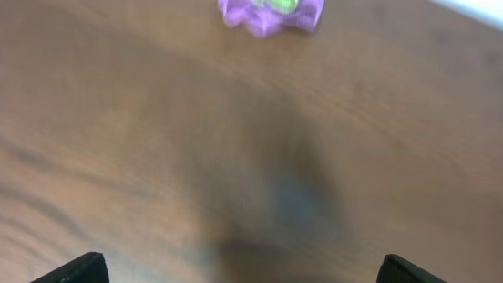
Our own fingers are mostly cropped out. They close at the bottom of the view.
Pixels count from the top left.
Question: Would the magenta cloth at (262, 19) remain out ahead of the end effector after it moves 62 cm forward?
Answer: No

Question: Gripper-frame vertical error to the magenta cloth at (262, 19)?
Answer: Move the gripper 7.3 cm up.

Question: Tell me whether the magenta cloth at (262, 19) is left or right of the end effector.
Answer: Pretty sure it's right.

